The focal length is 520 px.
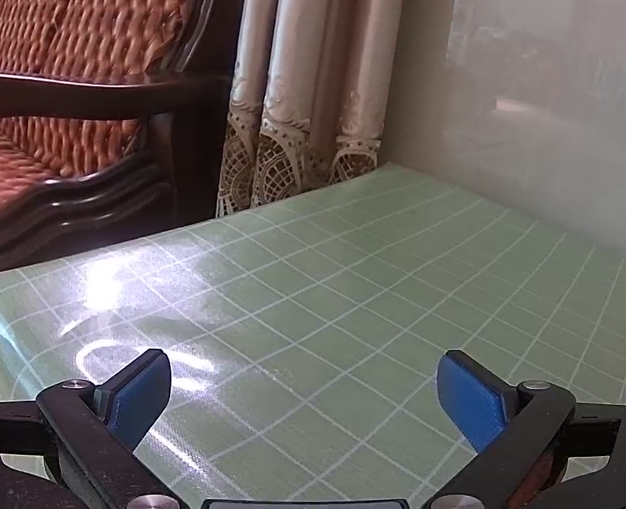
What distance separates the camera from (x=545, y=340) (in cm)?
33.9

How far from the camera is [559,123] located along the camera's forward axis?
56.3 cm

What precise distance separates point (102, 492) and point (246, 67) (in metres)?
0.636

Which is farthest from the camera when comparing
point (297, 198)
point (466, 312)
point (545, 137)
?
point (545, 137)

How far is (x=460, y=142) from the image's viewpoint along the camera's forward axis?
656 mm

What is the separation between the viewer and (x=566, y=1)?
513 mm

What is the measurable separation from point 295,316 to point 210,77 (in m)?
0.489

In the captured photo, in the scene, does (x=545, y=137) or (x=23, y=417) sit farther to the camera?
(x=545, y=137)

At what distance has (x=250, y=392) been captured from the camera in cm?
25.5

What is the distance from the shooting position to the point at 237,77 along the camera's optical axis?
64.7cm

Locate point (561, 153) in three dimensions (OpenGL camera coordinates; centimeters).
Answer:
(30.2, 12.0, -57.1)

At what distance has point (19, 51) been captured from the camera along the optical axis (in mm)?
1078

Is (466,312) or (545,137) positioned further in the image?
(545,137)

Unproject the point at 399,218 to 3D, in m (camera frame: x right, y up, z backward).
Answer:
(0.084, 0.035, -0.498)

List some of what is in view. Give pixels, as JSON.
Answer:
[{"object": "wooden sofa", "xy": [50, 67]}]

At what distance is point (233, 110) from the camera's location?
0.661 meters

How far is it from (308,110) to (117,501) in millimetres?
627

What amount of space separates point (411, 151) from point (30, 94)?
503 mm
